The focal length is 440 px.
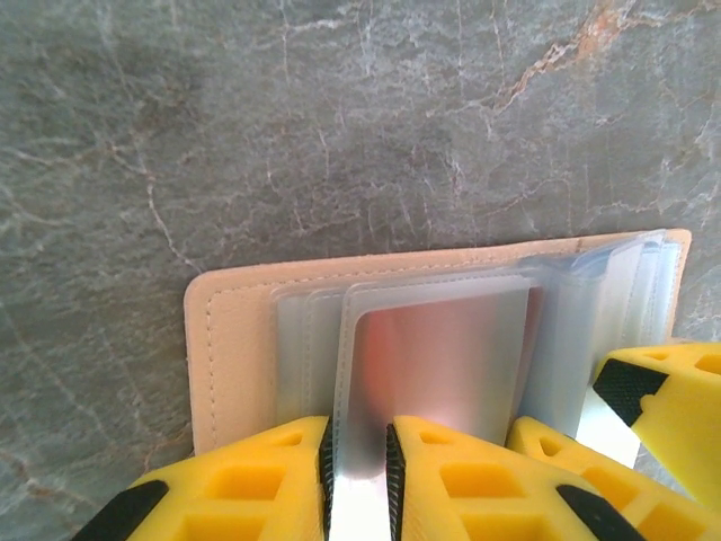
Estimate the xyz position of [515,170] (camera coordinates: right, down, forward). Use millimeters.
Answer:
(38, -24, 105)

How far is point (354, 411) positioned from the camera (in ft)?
0.31

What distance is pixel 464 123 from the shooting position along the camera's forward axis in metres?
0.09

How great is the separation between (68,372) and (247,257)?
3.4cm

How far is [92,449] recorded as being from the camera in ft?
0.25

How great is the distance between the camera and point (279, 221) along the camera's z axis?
0.08 m

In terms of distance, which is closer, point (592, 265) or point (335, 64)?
point (335, 64)

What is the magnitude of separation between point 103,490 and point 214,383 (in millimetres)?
27

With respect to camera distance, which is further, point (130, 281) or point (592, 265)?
point (592, 265)

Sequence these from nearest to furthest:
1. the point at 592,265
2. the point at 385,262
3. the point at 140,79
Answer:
1. the point at 140,79
2. the point at 385,262
3. the point at 592,265

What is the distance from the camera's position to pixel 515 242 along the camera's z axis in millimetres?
111

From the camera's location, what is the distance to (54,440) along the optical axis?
0.07 meters

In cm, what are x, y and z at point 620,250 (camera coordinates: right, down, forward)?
(7.8, -0.6, 13.0)

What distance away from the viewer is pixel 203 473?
66 millimetres

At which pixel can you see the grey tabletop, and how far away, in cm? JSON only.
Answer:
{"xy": [338, 113], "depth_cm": 8.0}

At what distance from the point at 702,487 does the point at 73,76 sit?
0.17m

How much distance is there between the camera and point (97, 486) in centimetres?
7.8

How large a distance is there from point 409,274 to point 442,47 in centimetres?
4.6
